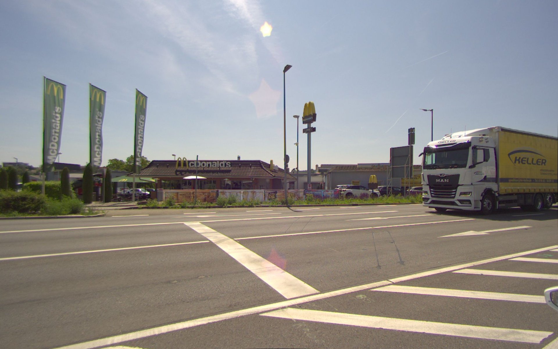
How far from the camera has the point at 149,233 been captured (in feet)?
26.2

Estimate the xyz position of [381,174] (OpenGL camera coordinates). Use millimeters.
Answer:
(14071, 343, -40285)

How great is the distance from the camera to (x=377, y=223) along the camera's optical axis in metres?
10.2

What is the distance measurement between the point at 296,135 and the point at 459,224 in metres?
18.7

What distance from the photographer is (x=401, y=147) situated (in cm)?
2312

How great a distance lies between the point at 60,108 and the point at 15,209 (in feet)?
47.0

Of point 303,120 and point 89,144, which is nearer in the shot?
point 89,144

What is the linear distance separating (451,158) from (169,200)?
53.4 feet

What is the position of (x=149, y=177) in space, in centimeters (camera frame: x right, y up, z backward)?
(-1429, -12, -3097)

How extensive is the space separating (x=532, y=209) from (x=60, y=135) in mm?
32188

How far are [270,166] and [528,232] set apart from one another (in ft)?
88.2

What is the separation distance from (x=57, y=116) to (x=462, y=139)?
1083 inches

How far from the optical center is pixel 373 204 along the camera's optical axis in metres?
19.3

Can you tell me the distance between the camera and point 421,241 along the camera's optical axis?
7.15 meters

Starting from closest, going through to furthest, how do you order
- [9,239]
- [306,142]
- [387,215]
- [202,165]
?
[9,239] → [387,215] → [202,165] → [306,142]

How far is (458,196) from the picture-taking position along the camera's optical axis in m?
13.0

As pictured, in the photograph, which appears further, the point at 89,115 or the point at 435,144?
the point at 89,115

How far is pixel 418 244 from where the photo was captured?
6832 mm

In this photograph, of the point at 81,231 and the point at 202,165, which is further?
the point at 202,165

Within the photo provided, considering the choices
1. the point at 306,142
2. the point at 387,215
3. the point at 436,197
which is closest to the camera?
the point at 387,215

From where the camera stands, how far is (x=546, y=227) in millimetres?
9420

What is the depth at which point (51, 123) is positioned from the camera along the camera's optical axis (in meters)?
22.0

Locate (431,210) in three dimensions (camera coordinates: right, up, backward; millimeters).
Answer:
(7739, -1710, -14763)
